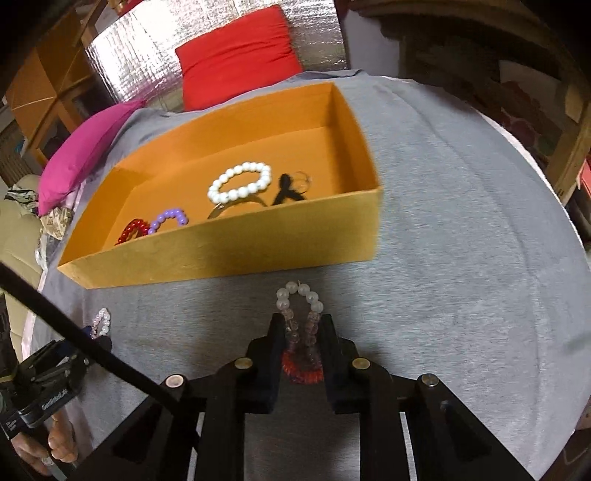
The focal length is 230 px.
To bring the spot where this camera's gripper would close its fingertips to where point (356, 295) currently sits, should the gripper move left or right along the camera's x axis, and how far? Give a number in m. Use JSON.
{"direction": "right", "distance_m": 0.035}

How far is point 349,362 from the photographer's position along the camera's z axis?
79 mm

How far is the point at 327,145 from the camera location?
22.1 centimetres

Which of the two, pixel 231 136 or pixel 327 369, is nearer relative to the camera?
pixel 327 369

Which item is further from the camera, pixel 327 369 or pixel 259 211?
pixel 259 211

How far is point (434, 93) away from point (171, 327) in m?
0.514

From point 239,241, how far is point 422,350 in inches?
4.89

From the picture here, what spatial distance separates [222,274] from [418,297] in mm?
135

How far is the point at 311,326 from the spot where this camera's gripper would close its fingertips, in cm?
0.8

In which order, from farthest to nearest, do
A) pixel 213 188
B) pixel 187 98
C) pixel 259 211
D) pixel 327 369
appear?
pixel 187 98 → pixel 213 188 → pixel 259 211 → pixel 327 369

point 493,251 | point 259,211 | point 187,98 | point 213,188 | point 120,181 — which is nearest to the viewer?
point 259,211

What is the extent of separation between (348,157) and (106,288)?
0.311 metres

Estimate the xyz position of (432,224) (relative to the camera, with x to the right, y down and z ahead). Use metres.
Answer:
(0.100, -0.027, 0.149)

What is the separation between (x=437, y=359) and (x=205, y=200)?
0.241m

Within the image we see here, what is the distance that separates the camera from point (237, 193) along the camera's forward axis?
0.590 feet

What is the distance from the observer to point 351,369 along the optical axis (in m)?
0.075

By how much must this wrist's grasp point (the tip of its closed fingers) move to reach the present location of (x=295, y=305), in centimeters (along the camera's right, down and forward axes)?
(-0.3, -0.9, 0.8)

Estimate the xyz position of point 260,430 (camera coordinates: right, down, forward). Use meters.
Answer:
(-0.023, 0.101, 0.107)

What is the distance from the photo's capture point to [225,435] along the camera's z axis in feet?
0.147

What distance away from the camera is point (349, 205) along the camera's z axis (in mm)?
101

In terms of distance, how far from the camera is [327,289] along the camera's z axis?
0.471 feet

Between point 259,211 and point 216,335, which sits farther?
point 216,335

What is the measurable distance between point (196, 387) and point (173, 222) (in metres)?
0.192

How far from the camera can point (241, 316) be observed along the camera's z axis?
0.479 ft

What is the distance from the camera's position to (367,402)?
0.061m

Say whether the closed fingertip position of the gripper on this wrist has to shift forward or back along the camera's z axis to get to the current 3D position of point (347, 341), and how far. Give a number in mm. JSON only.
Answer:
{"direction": "back", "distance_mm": 33}

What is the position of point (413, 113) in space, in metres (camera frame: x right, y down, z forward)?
(0.151, -0.194, 0.225)
